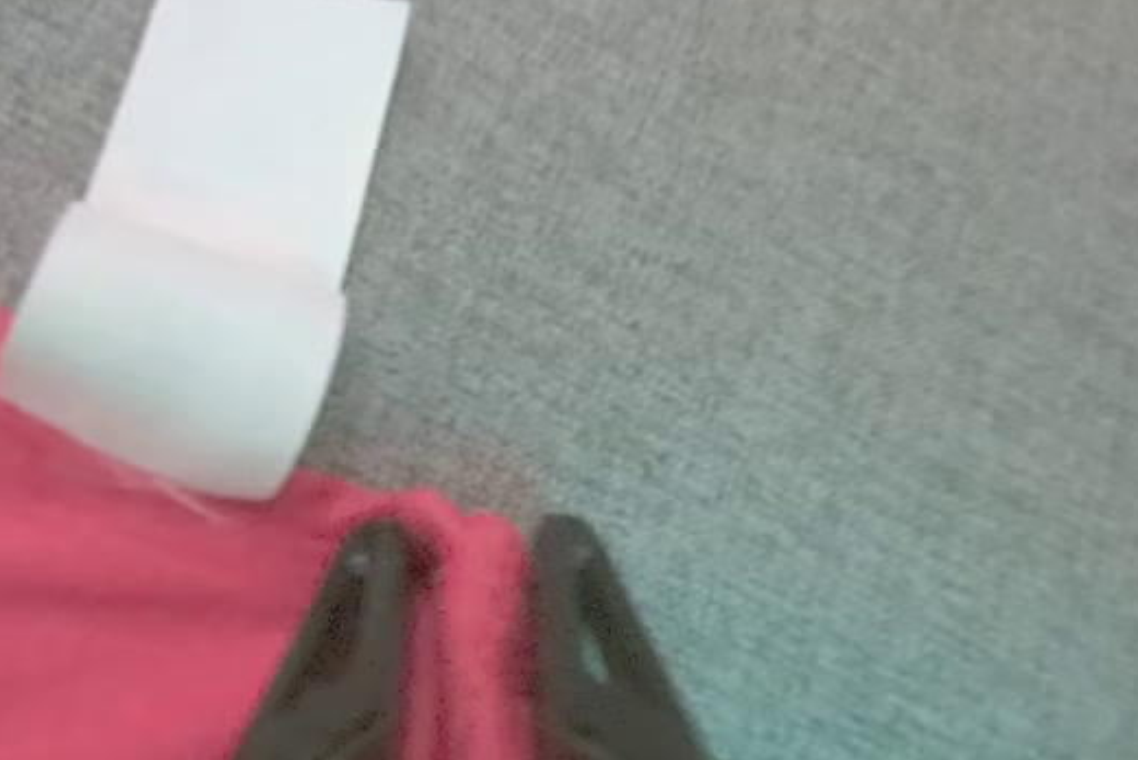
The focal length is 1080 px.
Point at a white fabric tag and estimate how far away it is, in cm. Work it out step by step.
Pixel: (173, 340)
Edges: (94, 172), (346, 262)
Size in the image = sqrt((346 - 94)^2 + (262 - 172)^2) = 268 px
Actual size: about 2.4 cm
Depth = focal length * actual size / size in the image = 1080 * 2.4 / 268 = 9.7 cm
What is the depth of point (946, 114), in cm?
12.9
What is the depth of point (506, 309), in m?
0.107
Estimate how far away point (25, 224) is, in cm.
9.8
